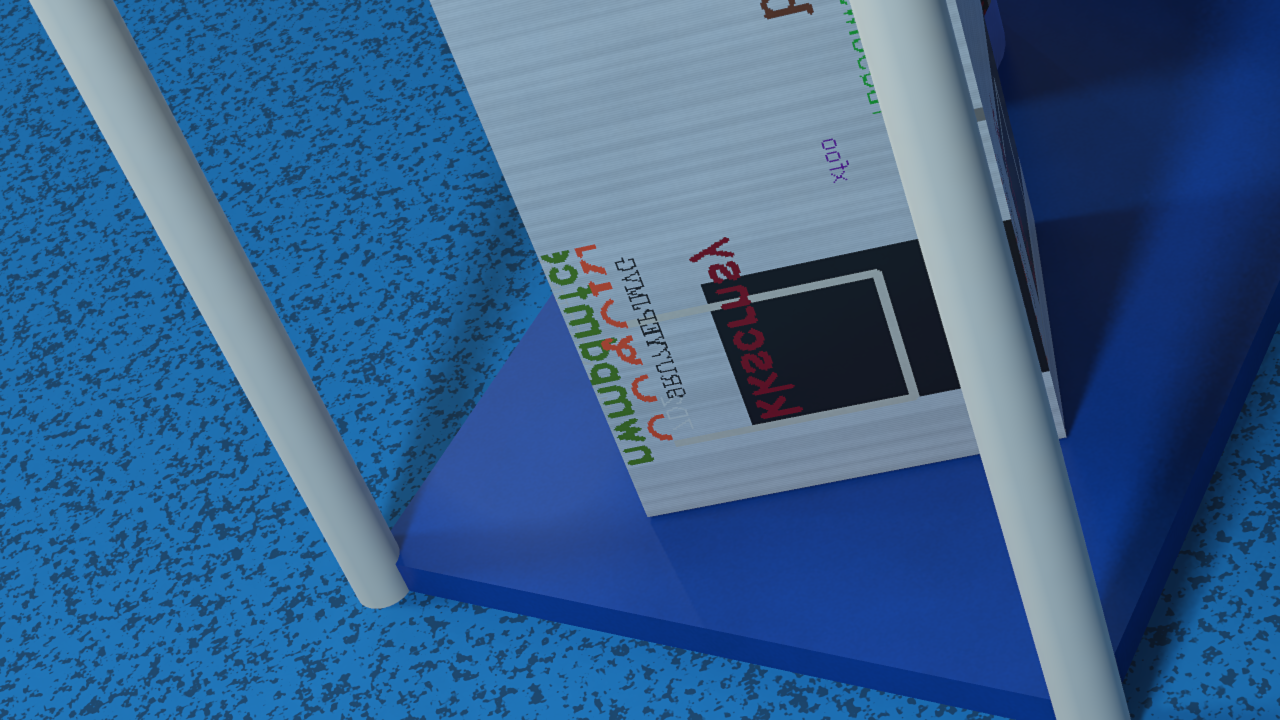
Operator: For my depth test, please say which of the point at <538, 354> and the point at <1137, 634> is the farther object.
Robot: point at <538, 354>
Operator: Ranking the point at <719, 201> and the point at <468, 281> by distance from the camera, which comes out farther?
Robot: point at <468, 281>
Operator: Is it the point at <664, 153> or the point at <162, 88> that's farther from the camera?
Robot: point at <162, 88>
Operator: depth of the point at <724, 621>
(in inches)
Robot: 18.3
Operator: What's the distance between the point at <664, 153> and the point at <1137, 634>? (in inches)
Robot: 4.7
